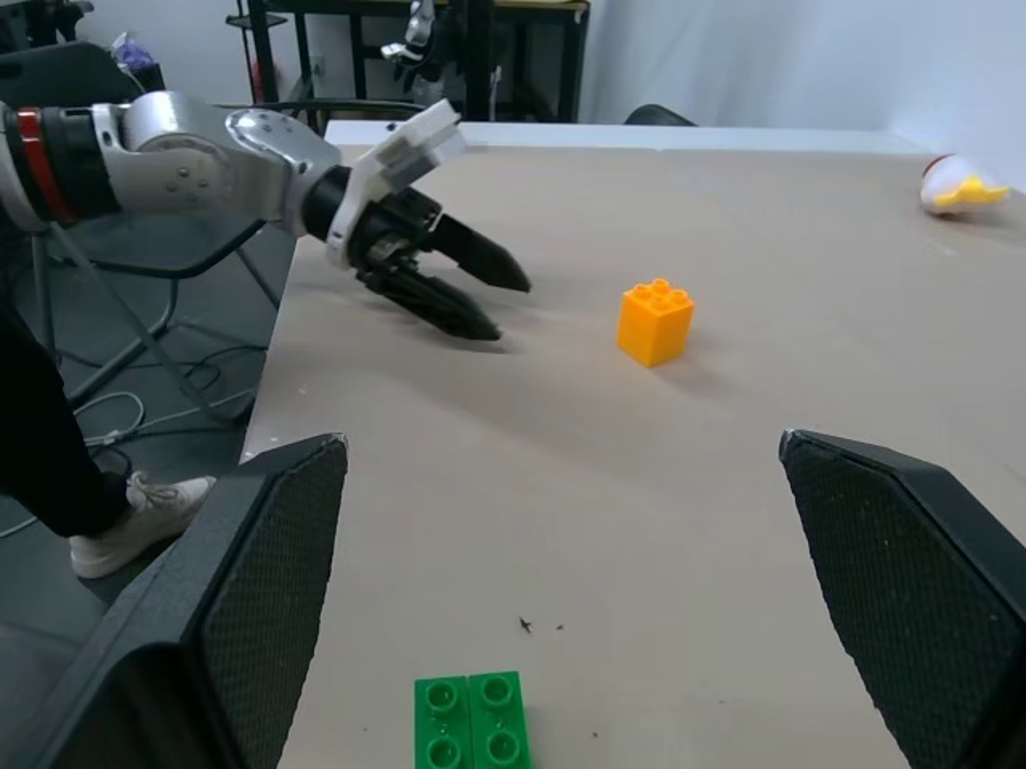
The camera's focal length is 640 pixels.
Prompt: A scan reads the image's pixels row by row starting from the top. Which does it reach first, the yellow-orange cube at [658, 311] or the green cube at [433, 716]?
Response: the yellow-orange cube

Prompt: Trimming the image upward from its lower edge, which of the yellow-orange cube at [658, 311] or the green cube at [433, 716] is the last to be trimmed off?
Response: the yellow-orange cube

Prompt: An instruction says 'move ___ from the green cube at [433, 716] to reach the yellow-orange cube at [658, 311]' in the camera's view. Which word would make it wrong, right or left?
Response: left

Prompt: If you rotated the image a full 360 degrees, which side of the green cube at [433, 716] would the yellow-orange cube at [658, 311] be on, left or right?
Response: right

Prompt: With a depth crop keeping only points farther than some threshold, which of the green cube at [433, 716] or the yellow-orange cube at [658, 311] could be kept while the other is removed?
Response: the yellow-orange cube

